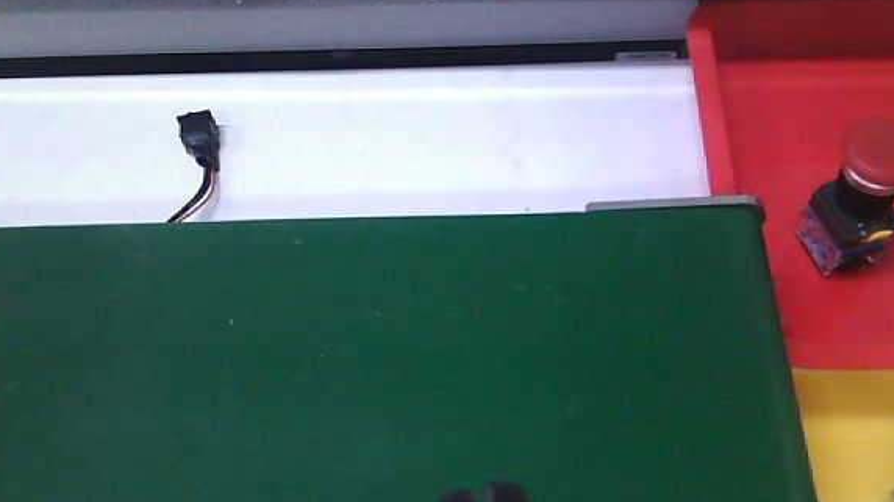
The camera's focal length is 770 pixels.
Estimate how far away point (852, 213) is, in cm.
36.9
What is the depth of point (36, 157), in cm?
48.4
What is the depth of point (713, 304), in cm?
32.2
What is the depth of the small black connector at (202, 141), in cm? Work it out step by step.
Real size ~ 2.2 cm
Edge pixels: (183, 145), (220, 138)
Size in the image = sqrt((220 - 183)**2 + (145 - 138)**2) = 38 px
Depth = focal length * real size / size in the image = 770 * 2.2 / 38 = 44.6 cm
